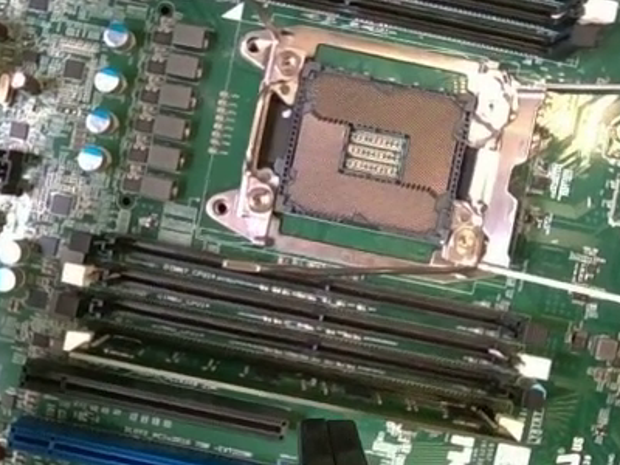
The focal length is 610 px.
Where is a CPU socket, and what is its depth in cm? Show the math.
Location: (385, 151)
Endpoints: (290, 135), (460, 169)
Size in pixels = sqrt((460 - 290)**2 + (169 - 135)**2) = 173 px
Real size ~ 5.9 cm
Distance = focal length * real size / size in pixels = 610 * 5.9 / 173 = 20.8 cm
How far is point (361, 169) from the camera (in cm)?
20.9
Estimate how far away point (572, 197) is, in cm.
20.9
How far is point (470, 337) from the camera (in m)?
0.205
